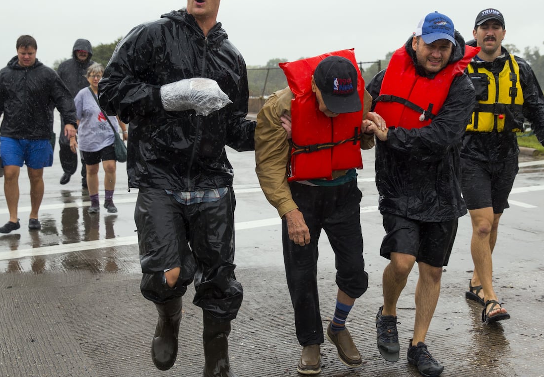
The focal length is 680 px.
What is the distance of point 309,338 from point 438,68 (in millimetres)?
1686

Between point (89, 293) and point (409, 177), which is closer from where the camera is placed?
point (409, 177)

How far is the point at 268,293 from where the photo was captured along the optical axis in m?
5.27

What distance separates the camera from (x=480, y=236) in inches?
189

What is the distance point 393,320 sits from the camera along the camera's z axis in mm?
4002

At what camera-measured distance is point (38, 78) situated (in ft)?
24.3

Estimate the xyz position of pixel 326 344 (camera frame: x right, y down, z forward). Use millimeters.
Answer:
(346, 994, 4303)

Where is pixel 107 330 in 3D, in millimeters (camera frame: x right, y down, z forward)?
(-1063, 920, 4452)

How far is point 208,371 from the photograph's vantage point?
3.59 metres

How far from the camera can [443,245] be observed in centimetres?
394

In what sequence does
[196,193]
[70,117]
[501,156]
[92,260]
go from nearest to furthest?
[196,193], [501,156], [92,260], [70,117]

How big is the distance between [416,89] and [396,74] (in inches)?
5.7

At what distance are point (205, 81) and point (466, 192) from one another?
7.85ft

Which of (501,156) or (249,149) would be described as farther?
(501,156)

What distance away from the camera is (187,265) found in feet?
11.6

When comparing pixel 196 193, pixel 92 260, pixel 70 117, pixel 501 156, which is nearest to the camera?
pixel 196 193

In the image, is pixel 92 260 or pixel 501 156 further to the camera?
pixel 92 260

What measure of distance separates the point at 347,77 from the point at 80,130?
590 cm

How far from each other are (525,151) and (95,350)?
12.3 m

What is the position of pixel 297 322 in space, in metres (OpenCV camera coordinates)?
(0.15, 0.76, 3.87)

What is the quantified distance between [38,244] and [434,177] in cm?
452

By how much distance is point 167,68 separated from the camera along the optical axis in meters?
3.48

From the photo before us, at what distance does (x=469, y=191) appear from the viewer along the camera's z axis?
486cm
